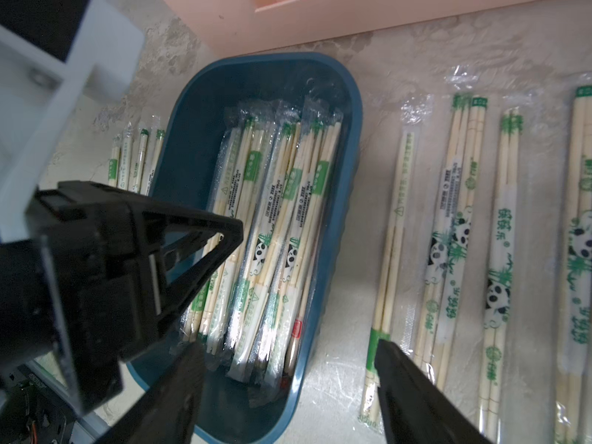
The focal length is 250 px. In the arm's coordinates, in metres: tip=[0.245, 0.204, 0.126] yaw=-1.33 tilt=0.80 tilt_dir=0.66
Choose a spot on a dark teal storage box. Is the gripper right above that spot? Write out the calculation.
Dark teal storage box: at (289, 76)
Spot straight below the gripper: (346, 326)
Gap right in the picture ~ -0.025 m
Gap up in the picture ~ 0.172 m
Picture right, in the arm's axes = (cos(yaw), sin(yaw)) = (cos(-1.33), sin(-1.33)) = (0.238, -0.971)
Picture up, in the arm's axes = (-sin(yaw), cos(yaw)) = (0.971, 0.238)
Move = gap right * picture right + gap up * picture up = -0.025 * (0.238, -0.971) + 0.172 * (0.971, 0.238) = (0.161, 0.065) m
Target = tip + move = (0.245, 0.204) + (0.161, 0.065) = (0.406, 0.269) m
Distance to move = sqrt(0.161**2 + 0.065**2) = 0.174 m
Lined up (within 0.02 m)? 0.174 >= 0.02, so no
